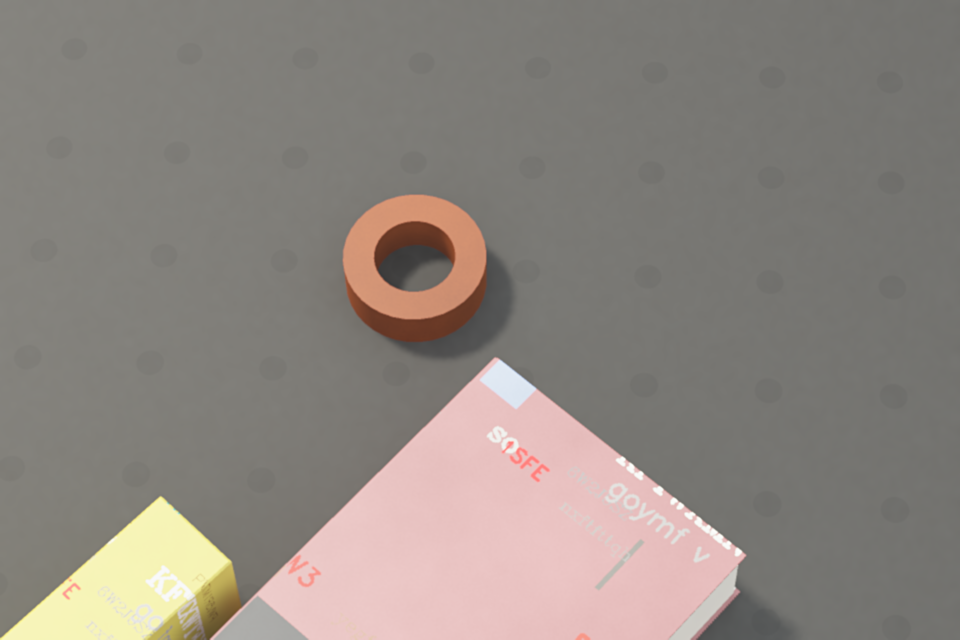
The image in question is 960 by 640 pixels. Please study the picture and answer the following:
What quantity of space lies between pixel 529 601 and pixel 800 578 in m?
0.110

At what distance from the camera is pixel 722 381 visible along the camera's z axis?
110.4 centimetres

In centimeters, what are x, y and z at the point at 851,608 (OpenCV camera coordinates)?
(13.8, 10.7, 105.8)

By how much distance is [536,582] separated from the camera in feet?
3.371

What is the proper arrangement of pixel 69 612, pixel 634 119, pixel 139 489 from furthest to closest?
pixel 634 119
pixel 139 489
pixel 69 612

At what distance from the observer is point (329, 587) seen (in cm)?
102.8

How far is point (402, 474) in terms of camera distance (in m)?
1.049

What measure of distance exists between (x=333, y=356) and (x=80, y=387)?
0.325 ft

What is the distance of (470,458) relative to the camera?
1.052 m

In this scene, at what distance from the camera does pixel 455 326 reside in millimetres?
1113

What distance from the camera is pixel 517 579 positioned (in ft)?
3.373

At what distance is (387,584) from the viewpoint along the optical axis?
3.373 feet

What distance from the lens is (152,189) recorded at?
3.770ft

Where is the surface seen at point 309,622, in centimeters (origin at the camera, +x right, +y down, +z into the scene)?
(-6.1, 10.9, 102.1)

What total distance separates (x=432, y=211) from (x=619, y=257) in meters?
0.077

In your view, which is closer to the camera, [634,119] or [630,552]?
[630,552]

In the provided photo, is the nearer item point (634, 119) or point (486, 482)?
point (486, 482)

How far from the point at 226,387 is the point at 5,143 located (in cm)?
14.7

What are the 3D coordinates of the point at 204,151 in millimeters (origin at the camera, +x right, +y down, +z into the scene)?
(-112, -69, 1157)

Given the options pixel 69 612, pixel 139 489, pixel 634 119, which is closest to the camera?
pixel 69 612

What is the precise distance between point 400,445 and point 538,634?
4.38 inches
